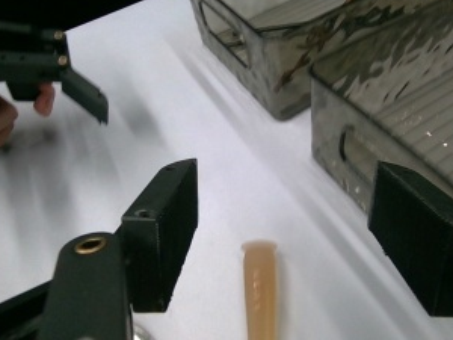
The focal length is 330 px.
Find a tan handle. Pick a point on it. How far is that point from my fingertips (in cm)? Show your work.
Where the fingertips would meet: pixel (277, 178), depth ≈ 11.2 cm
Tan handle: pixel (260, 260), depth ≈ 18.6 cm
Forward = object depth - fingertip depth = 18.6 - 11.2 = 7.4 cm
Right of the fingertips ≈ -0.4 cm
Down from the fingertips ≈ 5.1 cm
Total distance = sqrt(forward^2 + right^2 + down^2) = sqrt(7.4^2 + (-0.4)^2 + 5.1^2) = 9.0 cm
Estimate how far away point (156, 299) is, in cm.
7.3
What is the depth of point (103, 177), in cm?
25.8
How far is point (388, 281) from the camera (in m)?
0.180
